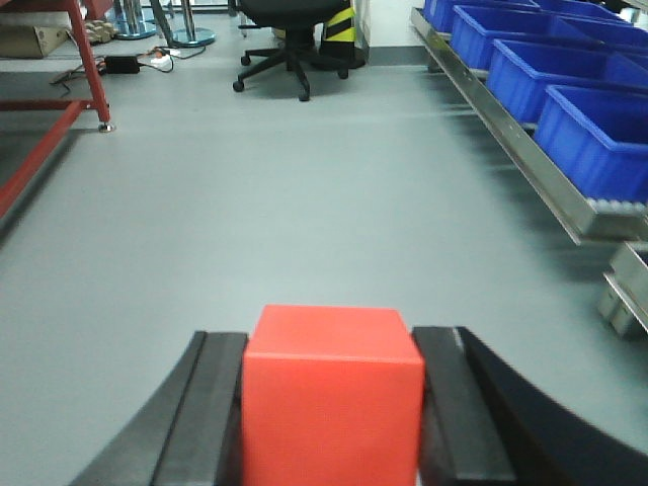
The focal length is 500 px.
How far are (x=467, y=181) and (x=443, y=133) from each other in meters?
0.43

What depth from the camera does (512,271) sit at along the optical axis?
1.59 m

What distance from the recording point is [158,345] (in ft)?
4.42

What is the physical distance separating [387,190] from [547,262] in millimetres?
615

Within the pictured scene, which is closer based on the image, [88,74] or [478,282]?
[478,282]

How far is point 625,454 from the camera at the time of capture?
0.07 metres

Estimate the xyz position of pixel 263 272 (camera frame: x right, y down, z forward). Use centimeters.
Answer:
(-18.8, 14.7, 157.6)

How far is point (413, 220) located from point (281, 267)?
52.0 cm

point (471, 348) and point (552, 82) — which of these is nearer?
point (471, 348)

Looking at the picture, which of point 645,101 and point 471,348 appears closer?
point 471,348

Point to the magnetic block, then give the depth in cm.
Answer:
[332,400], 9.5 cm

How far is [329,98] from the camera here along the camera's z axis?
2605mm

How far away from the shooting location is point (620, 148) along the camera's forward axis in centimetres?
123.5

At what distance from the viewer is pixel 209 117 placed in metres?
2.41

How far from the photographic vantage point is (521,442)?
0.08 m

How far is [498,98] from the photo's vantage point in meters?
1.71

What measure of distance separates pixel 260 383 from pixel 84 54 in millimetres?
2358

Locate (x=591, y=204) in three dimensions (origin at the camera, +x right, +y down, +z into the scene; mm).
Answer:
(675, -57, 1271)
